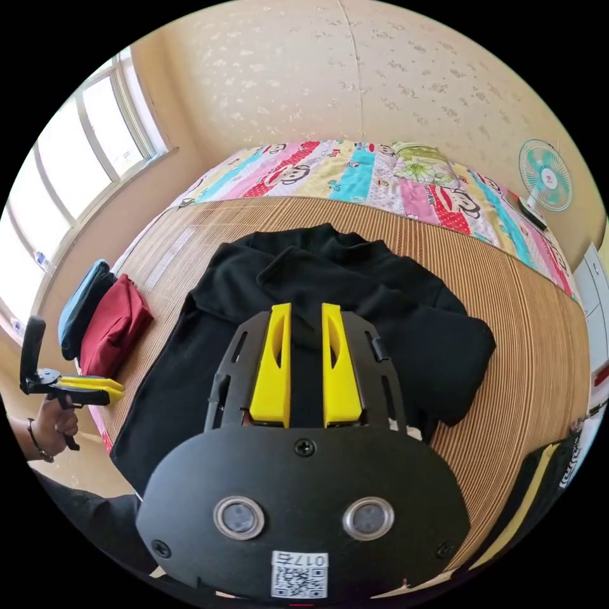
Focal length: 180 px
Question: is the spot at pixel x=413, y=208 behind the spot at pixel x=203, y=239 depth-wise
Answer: no

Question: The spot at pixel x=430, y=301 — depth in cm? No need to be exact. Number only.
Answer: 33

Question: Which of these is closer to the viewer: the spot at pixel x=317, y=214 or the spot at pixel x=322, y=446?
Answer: spot at pixel x=322, y=446

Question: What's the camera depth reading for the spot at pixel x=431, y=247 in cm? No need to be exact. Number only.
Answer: 42

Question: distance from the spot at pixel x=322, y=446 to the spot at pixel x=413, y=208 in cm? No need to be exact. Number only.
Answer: 76

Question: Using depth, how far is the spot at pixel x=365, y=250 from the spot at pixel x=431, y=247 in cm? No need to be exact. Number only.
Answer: 22

